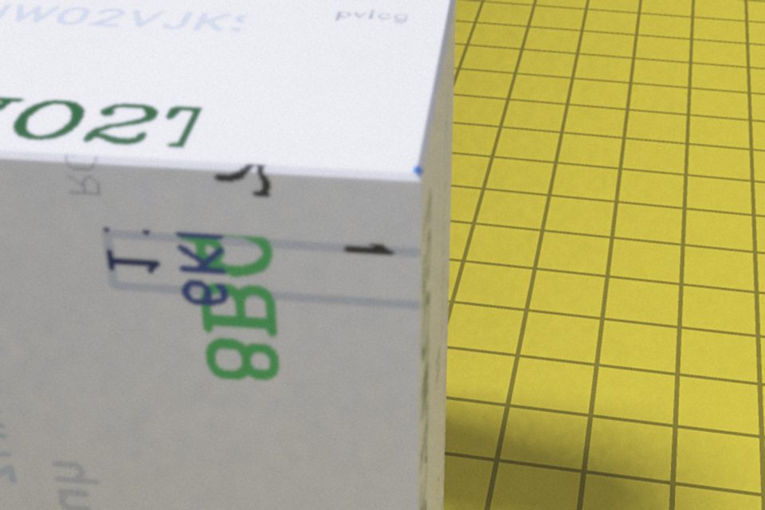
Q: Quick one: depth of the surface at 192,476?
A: 21.2 cm
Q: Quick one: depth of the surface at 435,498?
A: 25.8 cm
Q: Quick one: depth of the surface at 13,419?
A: 21.0 cm
